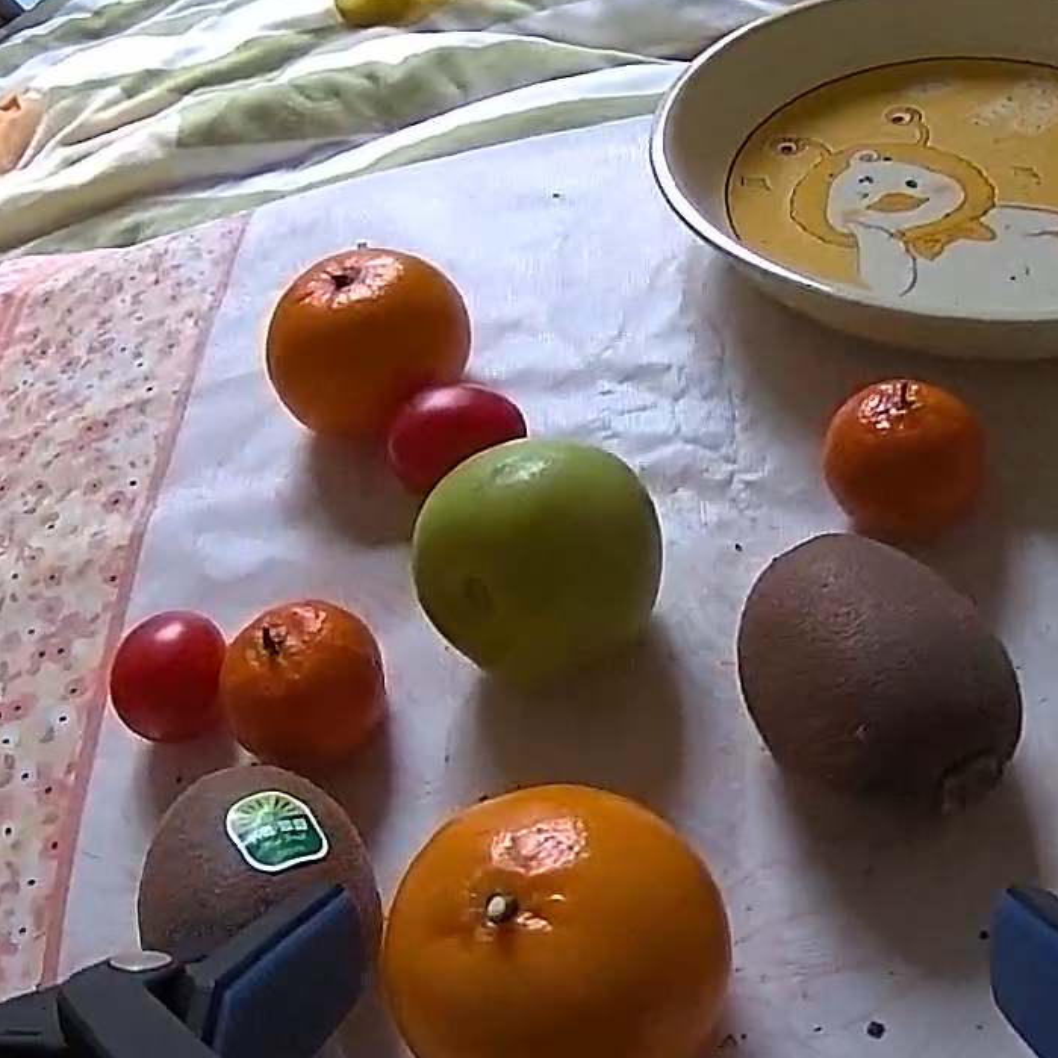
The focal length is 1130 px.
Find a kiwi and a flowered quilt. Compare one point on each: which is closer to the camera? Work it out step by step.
Kiwi: at (881, 689), depth ≈ 19.9 cm
Flowered quilt: at (226, 59), depth ≈ 85.8 cm
Depths: 19.9 < 85.8
Closer: kiwi
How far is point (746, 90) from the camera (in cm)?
34.4
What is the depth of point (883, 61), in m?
0.358
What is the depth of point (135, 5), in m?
1.014
